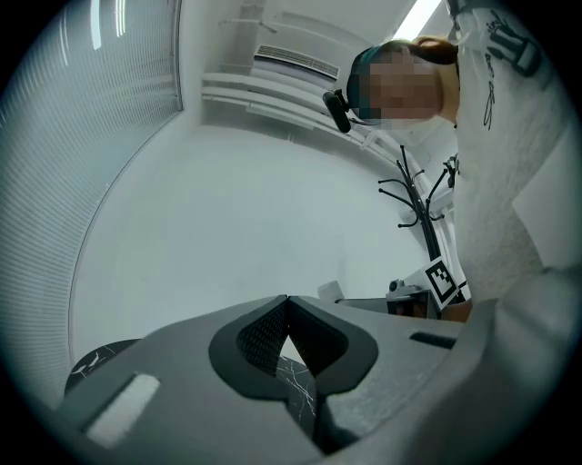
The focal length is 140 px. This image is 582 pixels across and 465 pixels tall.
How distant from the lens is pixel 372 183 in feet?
5.294

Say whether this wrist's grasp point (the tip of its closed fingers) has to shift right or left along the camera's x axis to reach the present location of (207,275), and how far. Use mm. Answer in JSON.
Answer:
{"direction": "left", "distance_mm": 500}

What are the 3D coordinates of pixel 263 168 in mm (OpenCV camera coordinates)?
(-248, -559, 1164)

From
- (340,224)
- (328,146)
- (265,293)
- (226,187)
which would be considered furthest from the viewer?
(328,146)

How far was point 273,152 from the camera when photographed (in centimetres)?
129.7

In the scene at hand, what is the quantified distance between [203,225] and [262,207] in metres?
0.435

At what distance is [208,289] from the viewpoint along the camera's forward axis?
693 millimetres

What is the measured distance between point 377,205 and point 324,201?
2.509 feet

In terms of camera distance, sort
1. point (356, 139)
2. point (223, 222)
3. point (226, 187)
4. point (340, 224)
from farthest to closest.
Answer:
point (356, 139)
point (340, 224)
point (226, 187)
point (223, 222)

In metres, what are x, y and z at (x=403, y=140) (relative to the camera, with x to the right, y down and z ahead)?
(1.733, -1.390, 1.529)

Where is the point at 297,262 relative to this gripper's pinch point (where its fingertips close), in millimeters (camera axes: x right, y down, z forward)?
(40, 169, 800)

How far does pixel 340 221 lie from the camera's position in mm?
1170

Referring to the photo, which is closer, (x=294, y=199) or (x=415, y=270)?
(x=294, y=199)

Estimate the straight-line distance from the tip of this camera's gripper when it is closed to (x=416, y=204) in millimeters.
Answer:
728

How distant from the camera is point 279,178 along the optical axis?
1168 mm

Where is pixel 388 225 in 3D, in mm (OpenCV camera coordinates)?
(1116, -51, 1370)

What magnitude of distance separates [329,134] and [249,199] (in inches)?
69.15

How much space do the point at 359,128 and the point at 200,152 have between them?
1.787 meters

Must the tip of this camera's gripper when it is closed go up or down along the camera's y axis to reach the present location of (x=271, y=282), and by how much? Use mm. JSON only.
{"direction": "down", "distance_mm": 274}

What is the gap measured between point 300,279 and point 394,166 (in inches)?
80.94

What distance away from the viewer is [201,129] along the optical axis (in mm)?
1184

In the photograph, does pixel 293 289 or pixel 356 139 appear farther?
pixel 356 139

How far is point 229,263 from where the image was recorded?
2.580 feet

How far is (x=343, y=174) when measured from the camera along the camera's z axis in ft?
4.828

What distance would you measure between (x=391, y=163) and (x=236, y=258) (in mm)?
2248

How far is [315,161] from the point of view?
142.2 cm

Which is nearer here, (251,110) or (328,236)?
(328,236)
